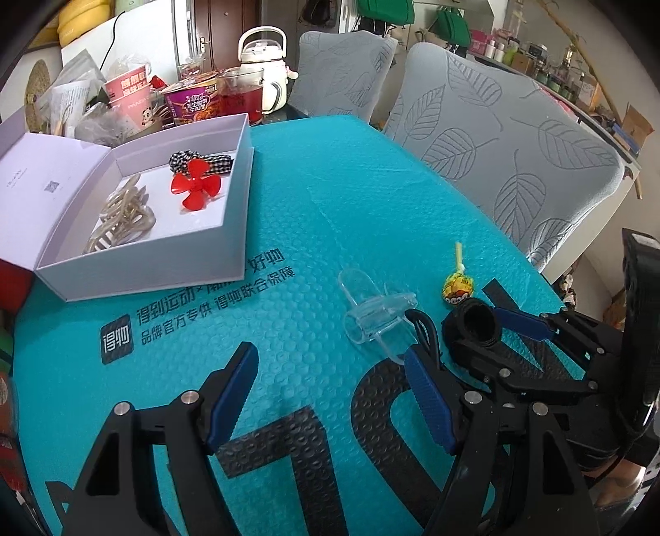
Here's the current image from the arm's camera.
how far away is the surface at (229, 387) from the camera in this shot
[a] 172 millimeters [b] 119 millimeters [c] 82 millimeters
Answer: c
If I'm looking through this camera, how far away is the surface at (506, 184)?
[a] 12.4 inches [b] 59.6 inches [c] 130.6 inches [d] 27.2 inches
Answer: a
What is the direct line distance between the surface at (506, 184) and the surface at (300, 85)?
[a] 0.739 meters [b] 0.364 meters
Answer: a
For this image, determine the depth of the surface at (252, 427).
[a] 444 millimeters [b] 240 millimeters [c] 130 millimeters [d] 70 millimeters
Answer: c
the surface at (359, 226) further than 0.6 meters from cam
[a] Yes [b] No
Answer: b
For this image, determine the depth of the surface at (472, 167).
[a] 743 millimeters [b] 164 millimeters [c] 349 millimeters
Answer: c
